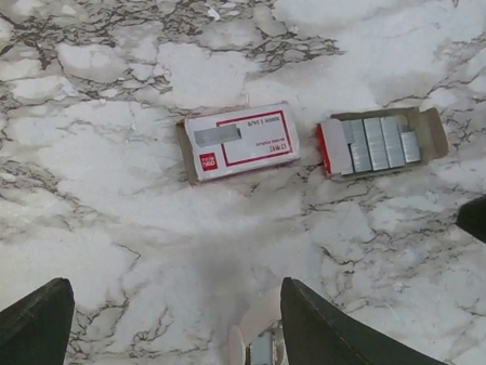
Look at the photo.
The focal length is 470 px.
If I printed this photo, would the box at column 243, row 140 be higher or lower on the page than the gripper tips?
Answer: Higher.
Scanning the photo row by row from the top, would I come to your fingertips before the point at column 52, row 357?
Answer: Yes.
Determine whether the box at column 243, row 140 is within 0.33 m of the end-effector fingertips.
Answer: Yes.
